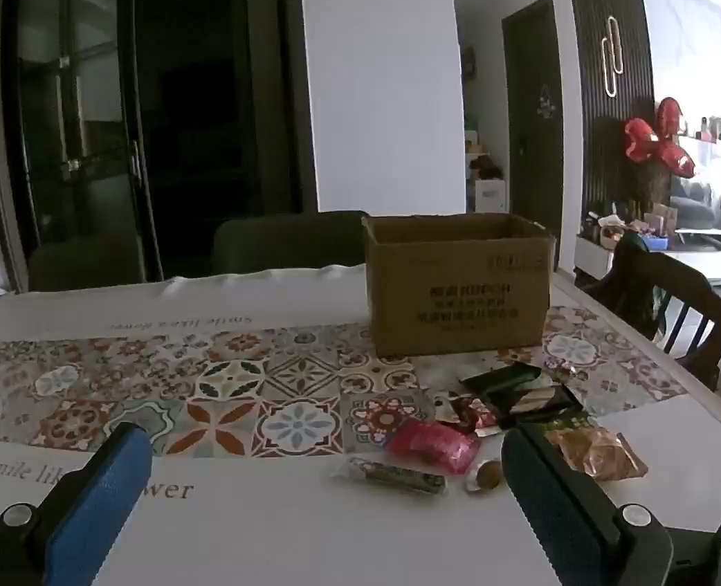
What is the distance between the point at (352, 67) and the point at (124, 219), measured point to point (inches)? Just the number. 46
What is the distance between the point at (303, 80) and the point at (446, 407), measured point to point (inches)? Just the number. 55
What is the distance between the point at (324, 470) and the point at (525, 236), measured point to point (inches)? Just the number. 17
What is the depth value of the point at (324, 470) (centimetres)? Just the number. 35
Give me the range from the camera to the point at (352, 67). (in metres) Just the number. 1.45
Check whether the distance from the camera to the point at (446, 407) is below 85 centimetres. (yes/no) Yes
